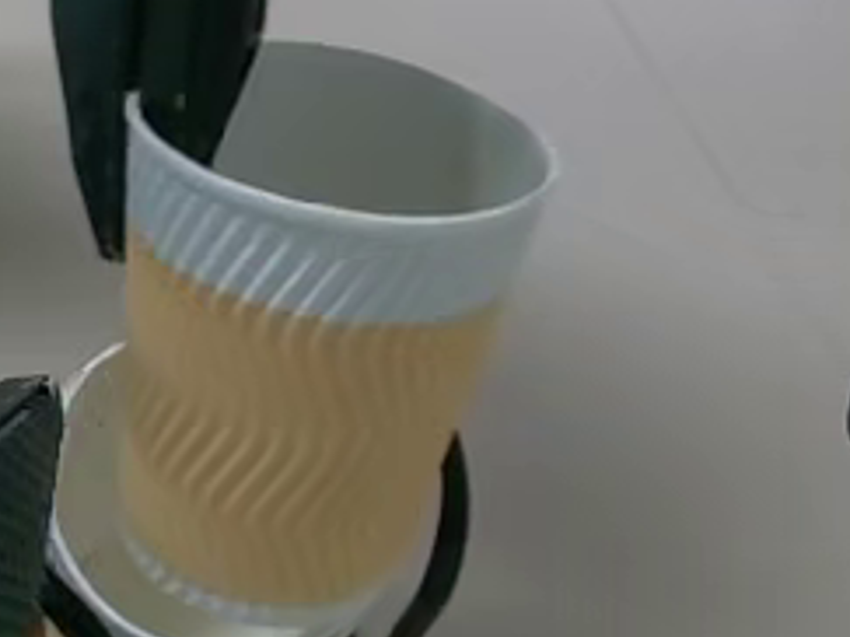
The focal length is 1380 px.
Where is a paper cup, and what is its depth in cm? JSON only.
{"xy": [316, 274], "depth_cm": 20.0}
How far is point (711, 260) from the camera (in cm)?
47.4
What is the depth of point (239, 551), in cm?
23.4
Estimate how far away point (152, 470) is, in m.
0.236
